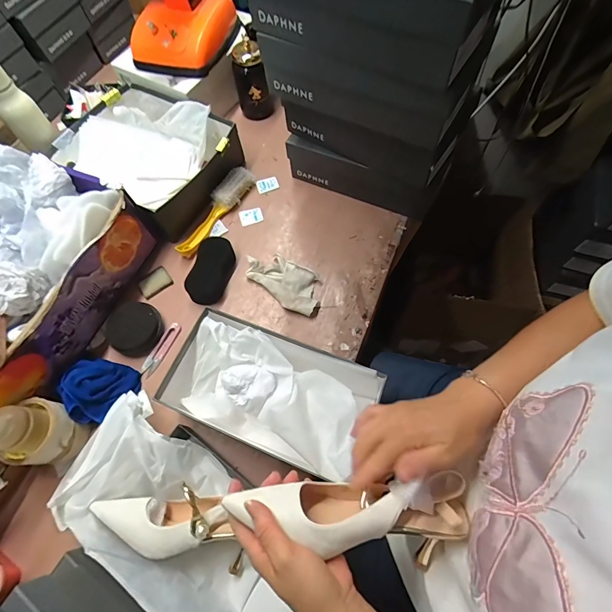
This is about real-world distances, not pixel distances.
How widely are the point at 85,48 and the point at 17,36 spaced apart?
175 millimetres

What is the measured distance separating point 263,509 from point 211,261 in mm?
441

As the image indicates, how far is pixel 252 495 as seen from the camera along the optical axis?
353 mm

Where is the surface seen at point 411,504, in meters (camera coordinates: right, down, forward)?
(0.098, 0.185, 0.329)

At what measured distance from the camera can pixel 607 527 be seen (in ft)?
0.662

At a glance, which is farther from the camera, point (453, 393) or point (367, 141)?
point (367, 141)

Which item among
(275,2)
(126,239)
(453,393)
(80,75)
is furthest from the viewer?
(80,75)

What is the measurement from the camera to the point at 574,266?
839mm

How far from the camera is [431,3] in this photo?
1.228 feet

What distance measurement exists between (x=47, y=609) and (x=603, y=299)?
0.586 meters

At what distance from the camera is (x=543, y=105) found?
0.801 metres

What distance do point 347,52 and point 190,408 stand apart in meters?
0.552

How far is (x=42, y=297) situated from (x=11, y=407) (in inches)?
6.47

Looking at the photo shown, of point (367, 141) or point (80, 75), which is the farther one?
point (80, 75)

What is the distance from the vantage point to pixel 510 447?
28.6cm

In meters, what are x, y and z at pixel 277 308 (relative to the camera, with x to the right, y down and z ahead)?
(-0.052, 0.004, 0.640)

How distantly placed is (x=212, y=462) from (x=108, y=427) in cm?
15.8

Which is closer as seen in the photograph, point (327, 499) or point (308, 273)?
point (327, 499)

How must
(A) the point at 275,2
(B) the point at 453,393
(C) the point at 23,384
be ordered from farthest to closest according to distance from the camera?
(C) the point at 23,384
(A) the point at 275,2
(B) the point at 453,393

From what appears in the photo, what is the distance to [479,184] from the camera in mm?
1029

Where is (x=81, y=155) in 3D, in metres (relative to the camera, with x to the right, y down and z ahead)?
(-0.477, -0.319, 0.749)

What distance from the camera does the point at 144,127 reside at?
2.407 ft

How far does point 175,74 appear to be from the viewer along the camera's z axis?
0.744m
